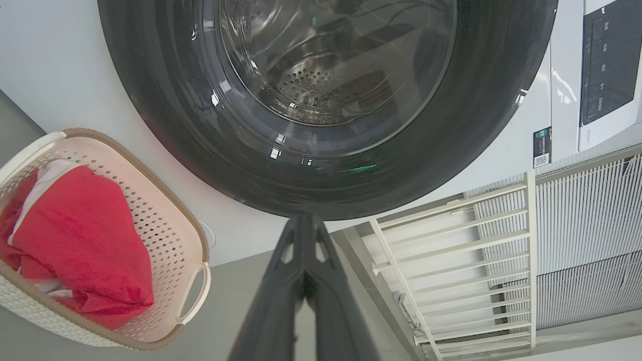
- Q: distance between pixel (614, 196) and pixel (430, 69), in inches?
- 75.3 in
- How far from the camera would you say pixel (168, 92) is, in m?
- 0.369 m
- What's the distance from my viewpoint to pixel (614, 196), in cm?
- 160.1 cm
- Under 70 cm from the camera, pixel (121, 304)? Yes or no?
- yes
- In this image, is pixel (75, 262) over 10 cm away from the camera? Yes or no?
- yes
